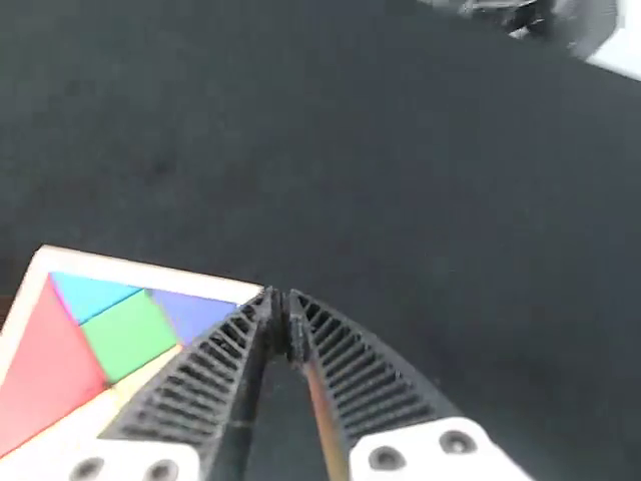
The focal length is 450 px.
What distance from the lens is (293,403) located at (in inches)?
9.37

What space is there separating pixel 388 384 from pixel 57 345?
19.9 centimetres

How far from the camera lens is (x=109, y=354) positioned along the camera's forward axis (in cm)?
23.1

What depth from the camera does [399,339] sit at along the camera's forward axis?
26.0 cm

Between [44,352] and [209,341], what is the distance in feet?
0.553

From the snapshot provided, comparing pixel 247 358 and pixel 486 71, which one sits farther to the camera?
pixel 486 71

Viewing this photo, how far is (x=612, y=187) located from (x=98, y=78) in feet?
1.189

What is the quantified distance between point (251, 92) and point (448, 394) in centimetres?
22.6

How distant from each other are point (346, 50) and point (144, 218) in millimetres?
192

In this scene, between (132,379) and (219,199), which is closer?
(132,379)

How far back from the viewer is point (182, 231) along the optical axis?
264 millimetres

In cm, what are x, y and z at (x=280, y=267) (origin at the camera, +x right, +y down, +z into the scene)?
(-2.0, 2.0, 26.4)

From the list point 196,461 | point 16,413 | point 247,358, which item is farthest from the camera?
point 16,413

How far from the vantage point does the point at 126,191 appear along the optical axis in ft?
0.880

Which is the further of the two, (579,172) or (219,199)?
(579,172)

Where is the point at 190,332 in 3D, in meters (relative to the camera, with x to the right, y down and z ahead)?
(-0.066, 0.052, 0.241)

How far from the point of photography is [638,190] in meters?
0.333

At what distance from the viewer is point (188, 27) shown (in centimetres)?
32.5

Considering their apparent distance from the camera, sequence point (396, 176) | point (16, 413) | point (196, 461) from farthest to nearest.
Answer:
point (396, 176) → point (16, 413) → point (196, 461)

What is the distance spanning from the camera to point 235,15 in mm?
337

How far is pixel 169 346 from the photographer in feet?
0.778

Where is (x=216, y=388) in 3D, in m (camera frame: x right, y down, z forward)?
(-0.020, 0.031, 0.091)

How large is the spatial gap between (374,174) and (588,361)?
17.2 cm
